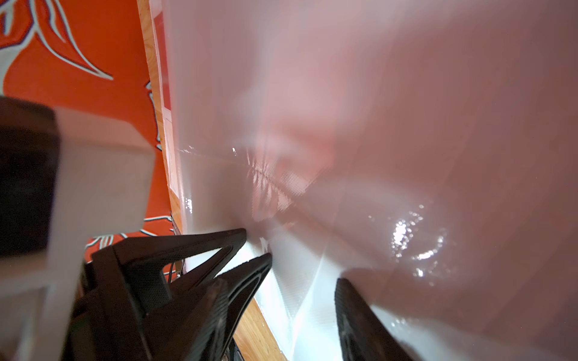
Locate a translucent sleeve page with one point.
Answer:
[375,125]

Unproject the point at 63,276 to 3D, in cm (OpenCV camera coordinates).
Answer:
(-6.6, 2.8, 6.1)

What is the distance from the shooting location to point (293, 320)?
5.41 inches

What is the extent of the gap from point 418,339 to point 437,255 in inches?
1.28

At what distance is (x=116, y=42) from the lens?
42.6cm

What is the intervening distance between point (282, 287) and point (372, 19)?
142mm

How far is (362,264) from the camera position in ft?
0.27

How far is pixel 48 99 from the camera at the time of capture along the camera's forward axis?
1.282 ft

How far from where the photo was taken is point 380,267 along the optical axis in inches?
3.03

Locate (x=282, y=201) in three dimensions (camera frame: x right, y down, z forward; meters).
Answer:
(0.000, 0.014, 0.117)

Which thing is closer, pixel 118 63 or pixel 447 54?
pixel 447 54

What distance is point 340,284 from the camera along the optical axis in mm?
91

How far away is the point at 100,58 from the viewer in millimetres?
418

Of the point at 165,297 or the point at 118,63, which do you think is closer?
the point at 165,297

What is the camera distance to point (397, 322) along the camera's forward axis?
0.08 metres

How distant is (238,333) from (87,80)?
53.2 centimetres

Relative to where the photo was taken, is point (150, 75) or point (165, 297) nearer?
point (165, 297)

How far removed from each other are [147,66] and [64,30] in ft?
0.43
